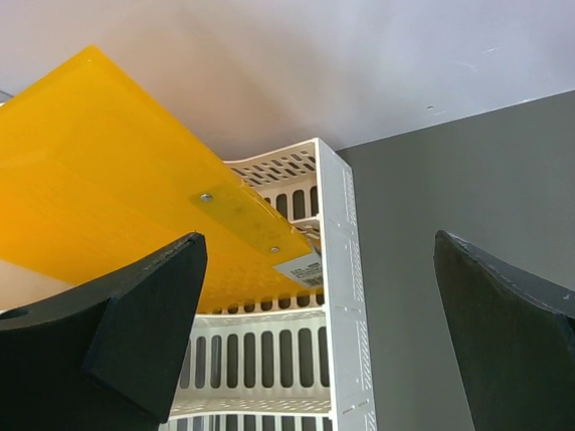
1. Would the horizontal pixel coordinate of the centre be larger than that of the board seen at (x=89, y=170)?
yes
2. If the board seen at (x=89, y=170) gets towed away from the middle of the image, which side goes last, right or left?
right
